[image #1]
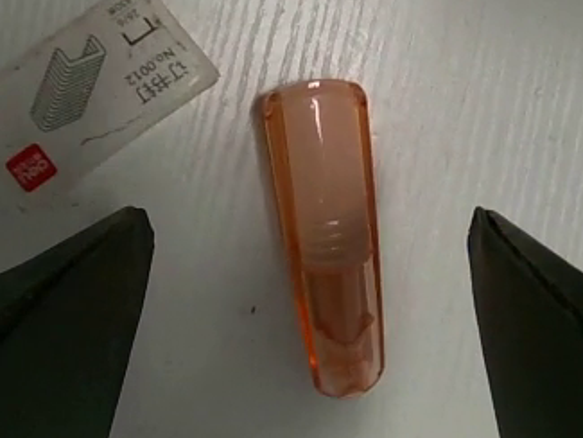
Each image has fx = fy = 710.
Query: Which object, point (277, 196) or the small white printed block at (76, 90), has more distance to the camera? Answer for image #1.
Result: Point (277, 196)
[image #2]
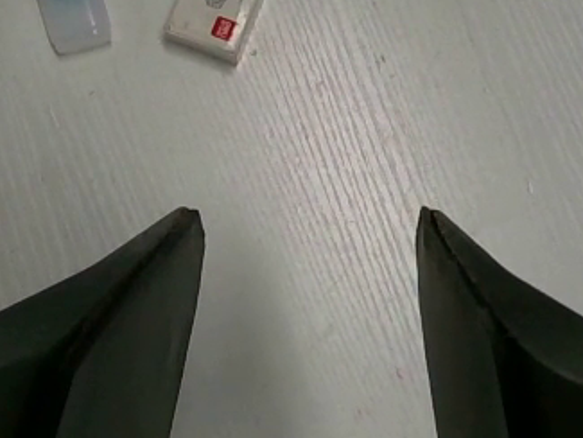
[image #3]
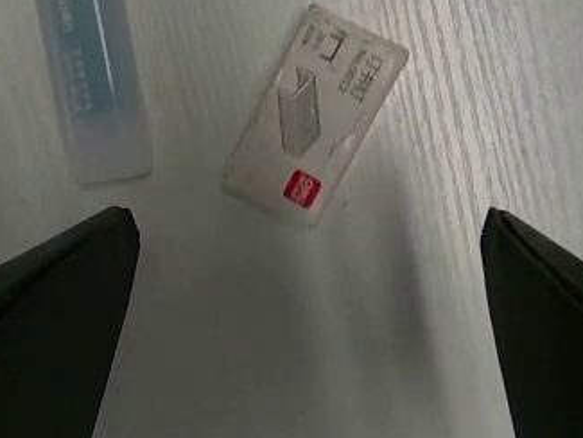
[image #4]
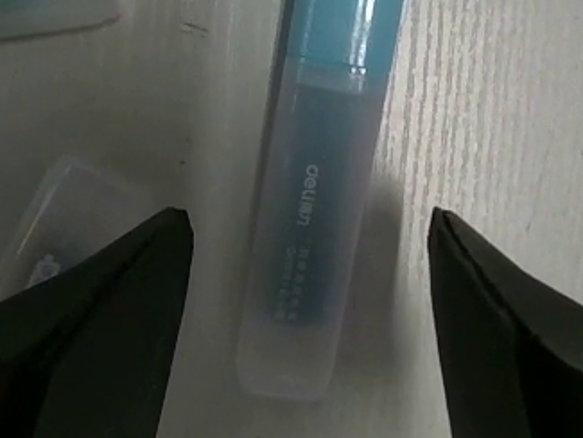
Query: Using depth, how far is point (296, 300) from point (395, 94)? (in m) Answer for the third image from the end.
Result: 0.094 m
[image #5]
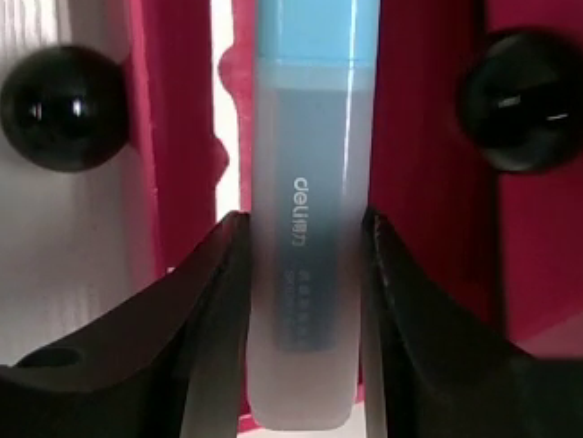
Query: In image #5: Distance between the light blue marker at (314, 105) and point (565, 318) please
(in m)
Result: 0.079 m
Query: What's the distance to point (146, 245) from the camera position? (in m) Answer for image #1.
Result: 0.153 m
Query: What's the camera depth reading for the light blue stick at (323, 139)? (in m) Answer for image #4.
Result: 0.153 m
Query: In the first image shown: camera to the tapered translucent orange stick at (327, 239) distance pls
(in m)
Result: 0.180 m
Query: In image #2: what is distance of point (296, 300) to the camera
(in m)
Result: 0.283 m
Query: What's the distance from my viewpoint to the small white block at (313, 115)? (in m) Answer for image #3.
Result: 0.189 m
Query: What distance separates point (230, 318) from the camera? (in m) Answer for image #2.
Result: 0.281 m
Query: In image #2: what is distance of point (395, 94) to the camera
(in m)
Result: 0.290 m
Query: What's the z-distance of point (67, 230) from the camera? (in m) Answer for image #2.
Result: 0.278 m
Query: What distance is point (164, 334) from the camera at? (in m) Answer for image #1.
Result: 0.190 m
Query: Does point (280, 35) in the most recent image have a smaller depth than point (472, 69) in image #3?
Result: Yes
